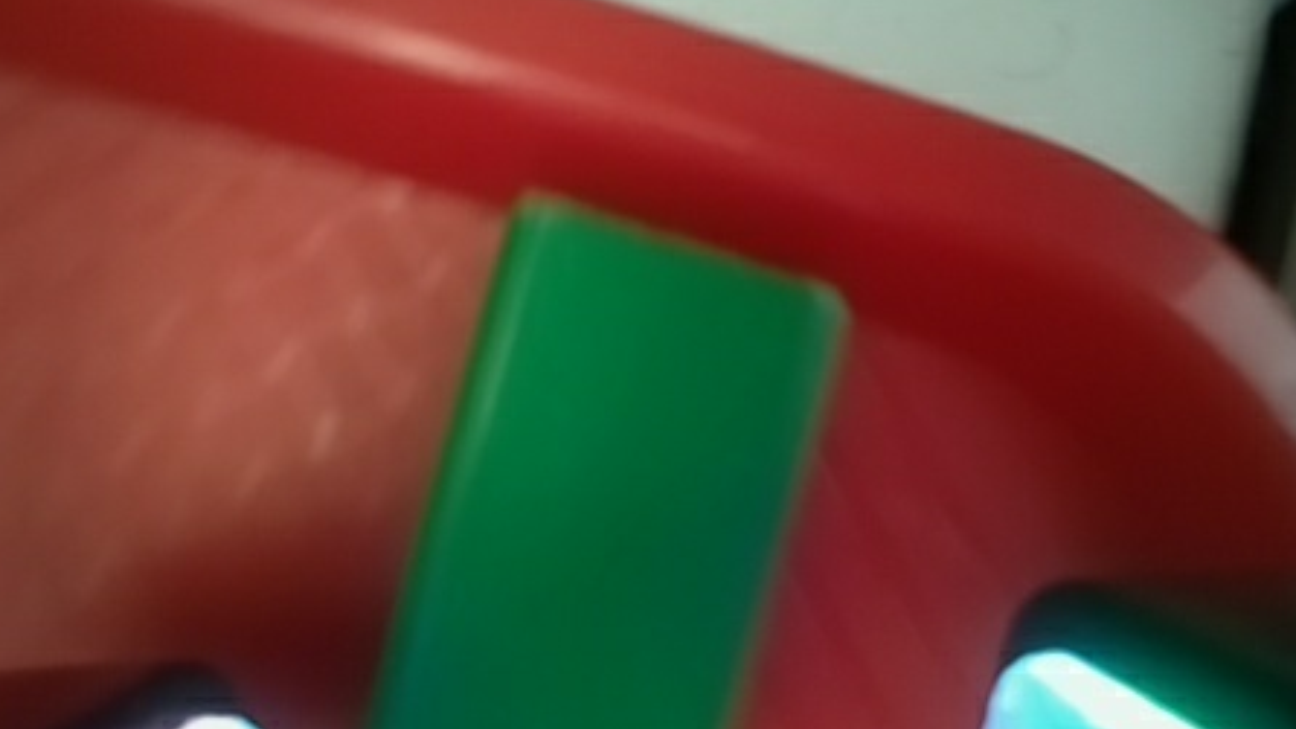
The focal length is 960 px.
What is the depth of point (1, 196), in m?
0.089
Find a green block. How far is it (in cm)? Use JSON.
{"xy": [629, 451], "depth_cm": 8.2}
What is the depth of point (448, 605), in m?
0.079
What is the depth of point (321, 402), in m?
0.093
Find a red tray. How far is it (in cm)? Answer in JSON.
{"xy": [47, 65], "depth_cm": 8.8}
